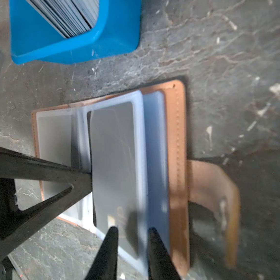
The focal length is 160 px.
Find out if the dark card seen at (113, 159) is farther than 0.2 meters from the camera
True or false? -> False.
